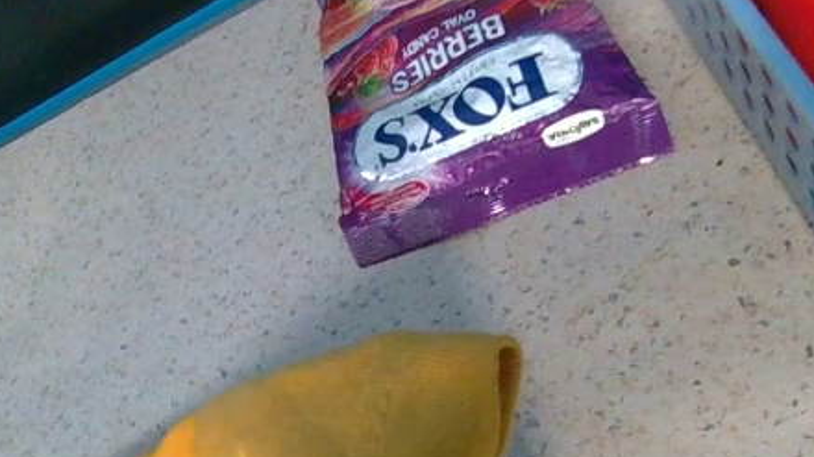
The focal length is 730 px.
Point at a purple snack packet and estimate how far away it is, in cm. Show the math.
Position in the image: (485, 97)
Edges: (332, 115), (598, 12)
Span in the image = sqrt((598 - 332)^2 + (115 - 12)^2) = 285 px
Real span ≈ 11.8 cm
Distance from the camera = focal length * real span / span in the image = 730 * 11.8 / 285 = 30.2 cm
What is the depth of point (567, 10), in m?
0.283
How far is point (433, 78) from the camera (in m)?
0.297
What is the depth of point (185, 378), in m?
0.346
